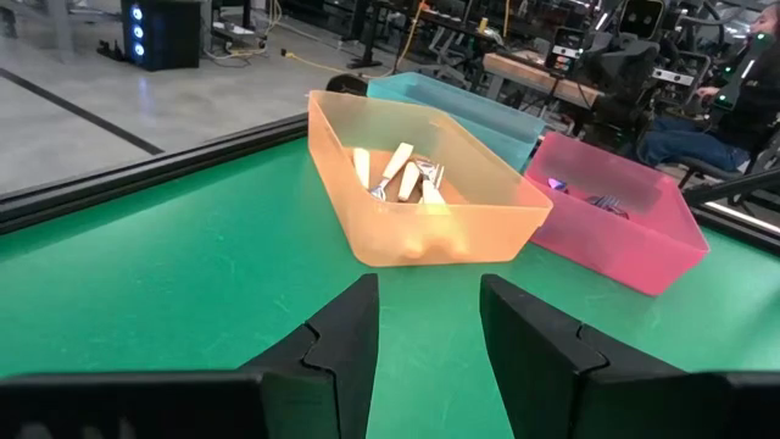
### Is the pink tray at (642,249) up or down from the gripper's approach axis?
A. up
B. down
B

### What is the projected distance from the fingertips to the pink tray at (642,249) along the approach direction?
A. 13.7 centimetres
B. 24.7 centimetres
B

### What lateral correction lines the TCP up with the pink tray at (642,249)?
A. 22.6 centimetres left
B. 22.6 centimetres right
B

